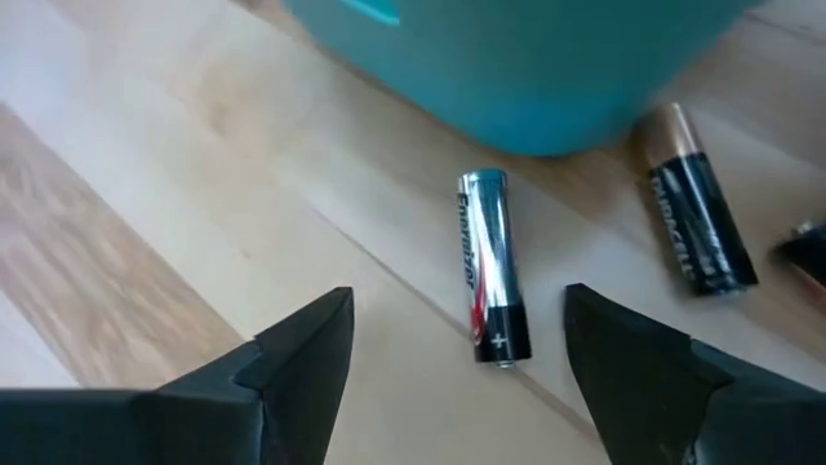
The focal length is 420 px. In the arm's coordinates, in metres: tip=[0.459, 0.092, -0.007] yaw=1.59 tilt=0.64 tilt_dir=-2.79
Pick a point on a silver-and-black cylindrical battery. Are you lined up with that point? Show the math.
Silver-and-black cylindrical battery: at (497, 305)
Where the gripper would land, going straight down: (457, 308)
Error right in the picture ≈ 0.011 m
Error up in the picture ≈ 0.000 m
Picture right, in the arm's axes = (cos(yaw), sin(yaw)) = (cos(1.59), sin(1.59)) = (-0.019, 1.000)
Picture up, in the arm's axes = (-sin(yaw), cos(yaw)) = (-1.000, -0.019)
Move = error right × picture right + error up × picture up = 0.011 × (-0.019, 1.000) + 0.000 × (-1.000, -0.019) = (0.000, 0.011) m
Goal = tip + move = (0.459, 0.092) + (0.000, 0.011) = (0.459, 0.103) m
Distance to move = √(0.000² + 0.011²) = 0.011 m
Lined up (within 0.02 m)? 0.011 < 0.02, so yes
